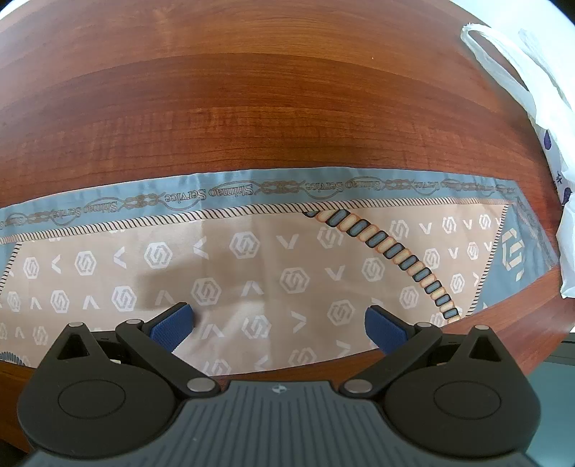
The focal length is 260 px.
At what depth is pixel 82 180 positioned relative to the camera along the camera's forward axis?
16.6cm

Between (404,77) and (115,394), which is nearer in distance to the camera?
(115,394)

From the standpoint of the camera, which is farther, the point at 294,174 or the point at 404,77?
the point at 404,77

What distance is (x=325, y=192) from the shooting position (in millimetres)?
200

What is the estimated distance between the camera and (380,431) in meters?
0.041

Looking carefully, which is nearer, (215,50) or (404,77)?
(215,50)

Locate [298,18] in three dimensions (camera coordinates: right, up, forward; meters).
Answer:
(0.022, 0.262, 0.232)

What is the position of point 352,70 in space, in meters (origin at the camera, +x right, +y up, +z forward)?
(0.076, 0.182, 0.234)

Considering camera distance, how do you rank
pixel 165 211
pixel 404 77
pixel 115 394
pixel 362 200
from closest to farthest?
pixel 115 394 < pixel 165 211 < pixel 362 200 < pixel 404 77

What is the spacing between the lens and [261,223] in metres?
0.185

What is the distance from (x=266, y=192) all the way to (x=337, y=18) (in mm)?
270

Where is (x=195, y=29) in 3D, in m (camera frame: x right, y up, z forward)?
(-0.088, 0.224, 0.204)

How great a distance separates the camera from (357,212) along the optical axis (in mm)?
202

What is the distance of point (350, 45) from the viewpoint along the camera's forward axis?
24.1 centimetres

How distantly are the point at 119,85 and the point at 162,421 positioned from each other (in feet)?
0.847

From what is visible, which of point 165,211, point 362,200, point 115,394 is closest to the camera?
point 115,394

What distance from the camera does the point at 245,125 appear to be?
200 mm

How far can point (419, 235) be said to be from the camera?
0.694 ft

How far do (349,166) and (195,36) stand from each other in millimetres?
206

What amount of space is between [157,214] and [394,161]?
204 millimetres

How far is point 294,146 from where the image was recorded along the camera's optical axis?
204 millimetres

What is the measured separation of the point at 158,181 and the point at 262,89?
4.75 inches

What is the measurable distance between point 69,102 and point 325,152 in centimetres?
24.8
